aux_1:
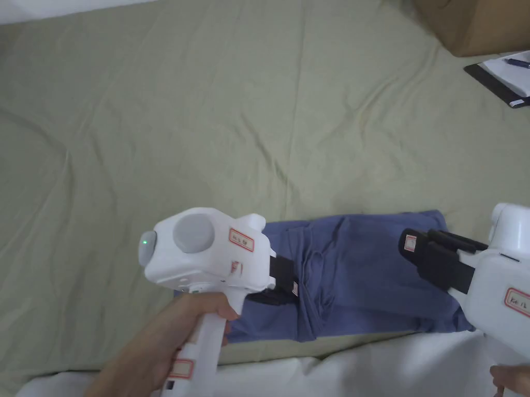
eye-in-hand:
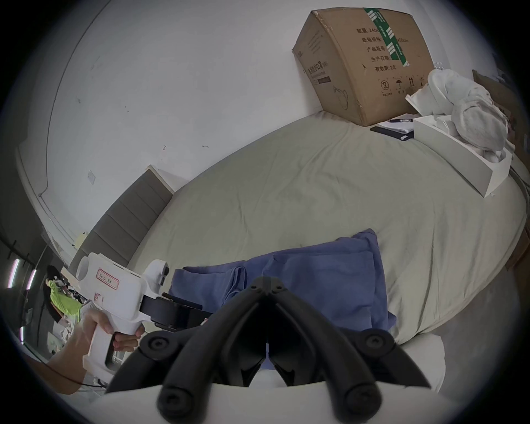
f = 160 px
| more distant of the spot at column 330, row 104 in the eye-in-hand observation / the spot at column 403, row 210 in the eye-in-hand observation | The spot at column 330, row 104 in the eye-in-hand observation. |
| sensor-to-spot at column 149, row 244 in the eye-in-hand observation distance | 72cm. |
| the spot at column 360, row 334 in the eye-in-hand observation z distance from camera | 5cm. |
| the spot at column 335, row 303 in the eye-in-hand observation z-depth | 15cm. |
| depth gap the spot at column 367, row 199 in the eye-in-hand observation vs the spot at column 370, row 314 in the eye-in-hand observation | 14cm. |
